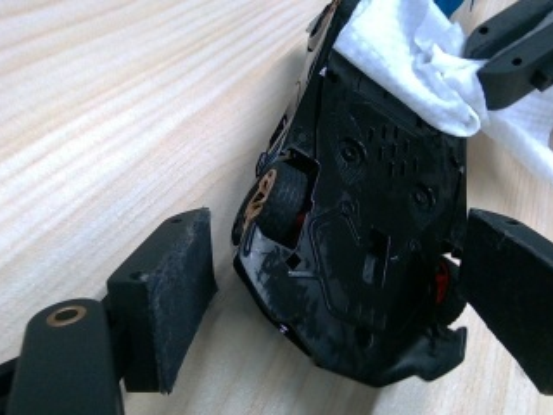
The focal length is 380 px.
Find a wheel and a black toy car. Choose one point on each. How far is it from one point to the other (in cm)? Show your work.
Wheel: at (275, 203), depth: about 8.4 cm
Black toy car: at (348, 227), depth: about 8.9 cm
Gap in the image plane: about 1.8 cm
Depth gap = 8.9 - 8.4 = 0.5 cm
Straight-line distance = sqrt(gap in the image plane^2 + depth gap^2) = sqrt(1.8^2 + 0.5^2) = 1.9 cm
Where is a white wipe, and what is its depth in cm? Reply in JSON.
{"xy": [400, 40], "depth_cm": 12.5}
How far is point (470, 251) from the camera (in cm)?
8.8
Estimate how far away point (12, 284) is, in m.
0.095
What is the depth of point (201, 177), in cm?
12.9
